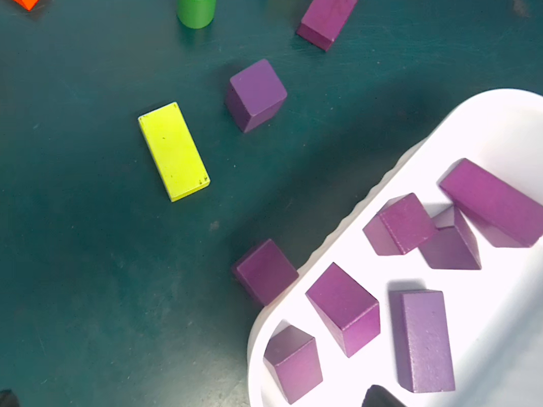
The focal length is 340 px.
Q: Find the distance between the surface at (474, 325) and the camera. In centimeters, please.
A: About 28.4 cm from the camera.
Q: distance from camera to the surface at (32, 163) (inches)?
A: That's 8.3 in.
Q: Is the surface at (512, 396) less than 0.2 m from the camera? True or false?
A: false
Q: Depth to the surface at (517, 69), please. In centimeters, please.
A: Its depth is about 32.3 cm.
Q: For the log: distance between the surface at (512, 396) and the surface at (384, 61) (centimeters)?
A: Estimated: 23.0 cm.
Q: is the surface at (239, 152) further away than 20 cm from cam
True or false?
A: true
